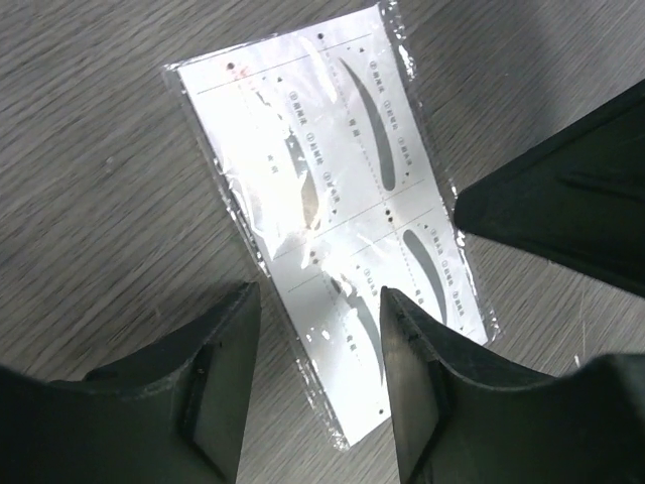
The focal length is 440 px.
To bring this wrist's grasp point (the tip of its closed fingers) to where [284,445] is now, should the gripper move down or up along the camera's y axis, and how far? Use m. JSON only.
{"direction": "down", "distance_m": 0.057}

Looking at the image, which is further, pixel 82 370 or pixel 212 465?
pixel 82 370

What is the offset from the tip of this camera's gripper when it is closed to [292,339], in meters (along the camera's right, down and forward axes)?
(-0.009, 0.017, 0.011)

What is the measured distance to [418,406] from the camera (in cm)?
8.7

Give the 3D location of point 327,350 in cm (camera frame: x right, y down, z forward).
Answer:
(0.2, 4.1, 16.6)

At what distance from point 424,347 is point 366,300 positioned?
0.082 metres

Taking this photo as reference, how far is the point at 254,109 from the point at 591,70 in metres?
0.187

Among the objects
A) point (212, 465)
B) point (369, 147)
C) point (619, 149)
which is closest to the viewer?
point (212, 465)

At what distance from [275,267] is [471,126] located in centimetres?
10.8

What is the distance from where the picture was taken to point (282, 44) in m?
0.153

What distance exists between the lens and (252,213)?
0.151m

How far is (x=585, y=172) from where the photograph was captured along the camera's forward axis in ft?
0.377

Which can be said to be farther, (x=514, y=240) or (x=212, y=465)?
(x=514, y=240)

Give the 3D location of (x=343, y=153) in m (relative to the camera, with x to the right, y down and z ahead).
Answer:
(0.008, -0.033, 0.165)

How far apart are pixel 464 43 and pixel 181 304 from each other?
15.8 centimetres

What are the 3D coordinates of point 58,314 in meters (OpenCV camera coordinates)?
(-0.077, 0.021, 0.127)

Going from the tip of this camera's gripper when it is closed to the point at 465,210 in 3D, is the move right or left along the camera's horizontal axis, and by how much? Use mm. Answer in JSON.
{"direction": "right", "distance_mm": 47}

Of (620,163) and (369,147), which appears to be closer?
(620,163)

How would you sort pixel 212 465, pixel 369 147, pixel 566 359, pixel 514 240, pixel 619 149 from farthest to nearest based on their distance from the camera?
1. pixel 566 359
2. pixel 369 147
3. pixel 514 240
4. pixel 619 149
5. pixel 212 465

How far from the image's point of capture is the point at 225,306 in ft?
0.400

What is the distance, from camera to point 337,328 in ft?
0.549

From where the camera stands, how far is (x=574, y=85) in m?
0.221

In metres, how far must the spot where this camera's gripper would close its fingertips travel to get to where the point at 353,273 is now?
0.025

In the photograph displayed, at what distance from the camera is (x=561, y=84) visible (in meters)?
0.216

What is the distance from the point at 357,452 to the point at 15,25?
0.601 ft

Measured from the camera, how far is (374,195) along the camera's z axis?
17.2 centimetres

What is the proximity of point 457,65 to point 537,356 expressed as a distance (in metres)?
0.147
